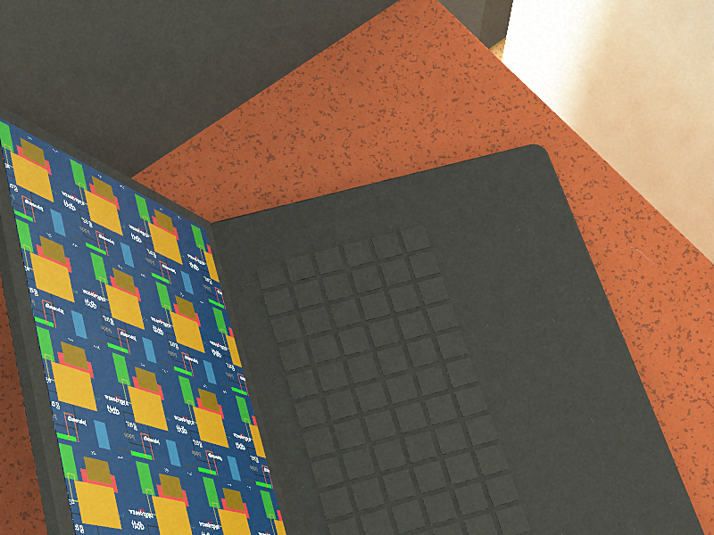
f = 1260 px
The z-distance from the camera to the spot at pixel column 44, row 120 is 72.5 cm.
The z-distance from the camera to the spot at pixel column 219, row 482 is 66.9 cm.
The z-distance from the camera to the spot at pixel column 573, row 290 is 78.9 cm.
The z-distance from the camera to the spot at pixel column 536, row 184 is 82.2 cm.
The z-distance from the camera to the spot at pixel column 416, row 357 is 76.7 cm.
